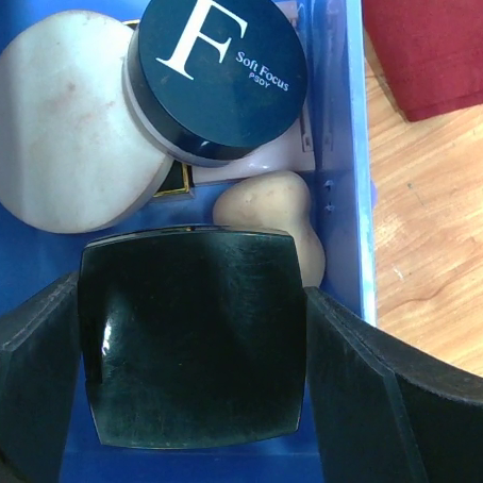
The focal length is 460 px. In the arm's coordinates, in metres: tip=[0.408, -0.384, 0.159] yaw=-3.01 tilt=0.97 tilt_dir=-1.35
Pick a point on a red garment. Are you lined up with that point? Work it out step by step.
Red garment: at (473, 31)
Spot straight below the gripper: (196, 289)
Error right in the picture: about 0.140 m
Error up in the picture: about 0.145 m
Picture right, in the arm's axes = (cos(yaw), sin(yaw)) = (cos(-3.01), sin(-3.01)) = (-0.991, -0.131)
Picture up, in the arm's axes = (-sin(yaw), cos(yaw)) = (0.131, -0.991)
Move = error right * picture right + error up * picture up = 0.140 * (-0.991, -0.131) + 0.145 * (0.131, -0.991) = (-0.120, -0.162) m
New position = tip + move = (0.408, -0.384) + (-0.120, -0.162) = (0.288, -0.546) m
Distance to move = sqrt((-0.120)^2 + (-0.162)^2) = 0.202 m
Lined up (within 0.02 m)? 0.202 >= 0.02, so no
